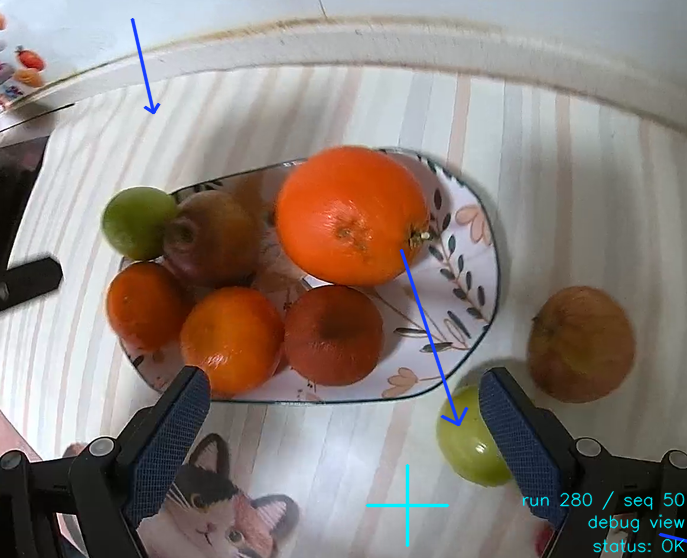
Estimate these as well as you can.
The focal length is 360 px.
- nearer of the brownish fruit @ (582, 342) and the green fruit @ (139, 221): the brownish fruit
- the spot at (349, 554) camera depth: 0.198 m
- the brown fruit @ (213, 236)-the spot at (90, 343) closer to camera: the brown fruit @ (213, 236)
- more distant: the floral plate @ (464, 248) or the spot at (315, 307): the floral plate @ (464, 248)
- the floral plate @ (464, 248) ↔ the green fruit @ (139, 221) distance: 0.212 m
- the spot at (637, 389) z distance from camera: 0.181 m
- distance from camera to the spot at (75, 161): 0.355 m
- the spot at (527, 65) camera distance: 0.229 m
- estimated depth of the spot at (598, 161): 0.220 m
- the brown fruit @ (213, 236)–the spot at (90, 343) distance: 0.205 m
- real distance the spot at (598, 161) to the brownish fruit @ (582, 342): 0.161 m
